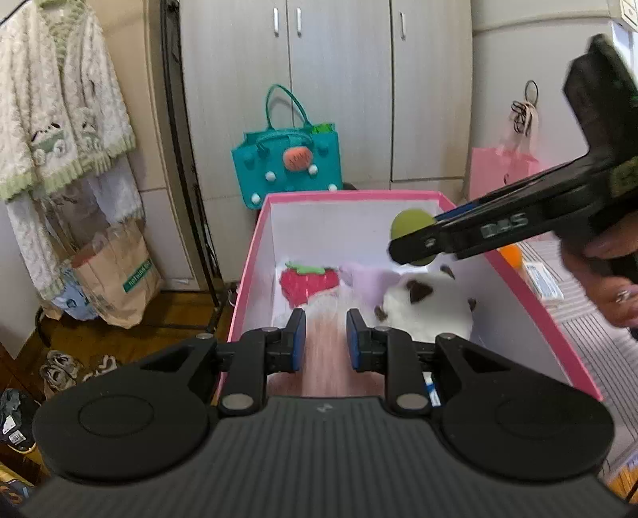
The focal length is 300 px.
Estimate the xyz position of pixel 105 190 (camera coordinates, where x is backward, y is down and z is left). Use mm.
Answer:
(-898, -214, 830)

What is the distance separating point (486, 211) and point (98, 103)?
1.118 m

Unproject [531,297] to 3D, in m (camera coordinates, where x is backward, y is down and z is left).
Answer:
(-0.175, 0.037, -0.151)

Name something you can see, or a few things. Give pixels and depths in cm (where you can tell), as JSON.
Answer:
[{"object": "paper bag", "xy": [119, 274], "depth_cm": 88.3}, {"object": "pink bag", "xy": [502, 171], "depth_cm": 79.6}, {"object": "blurred pink floral cloth", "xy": [325, 358]}, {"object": "orange sponge", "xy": [510, 255]}, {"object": "cardigan", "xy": [60, 132]}, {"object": "teal bag", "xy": [287, 167], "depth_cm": 78.5}]

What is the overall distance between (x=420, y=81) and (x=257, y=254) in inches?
38.77

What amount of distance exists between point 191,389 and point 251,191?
2.677 feet

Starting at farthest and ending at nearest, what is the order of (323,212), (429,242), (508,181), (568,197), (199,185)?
(199,185), (508,181), (323,212), (429,242), (568,197)

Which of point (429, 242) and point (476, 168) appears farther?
point (476, 168)

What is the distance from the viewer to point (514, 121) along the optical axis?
72.1 cm

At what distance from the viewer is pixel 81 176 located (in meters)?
0.674

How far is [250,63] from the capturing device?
805mm

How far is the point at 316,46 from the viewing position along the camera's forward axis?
0.811 meters

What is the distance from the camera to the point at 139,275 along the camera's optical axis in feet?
3.199

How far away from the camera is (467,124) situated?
3.352 ft

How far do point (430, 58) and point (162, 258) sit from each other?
4.569ft

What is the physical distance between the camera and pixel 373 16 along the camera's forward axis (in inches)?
30.36

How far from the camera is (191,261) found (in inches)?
49.10

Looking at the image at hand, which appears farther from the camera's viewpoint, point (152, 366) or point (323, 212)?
point (323, 212)
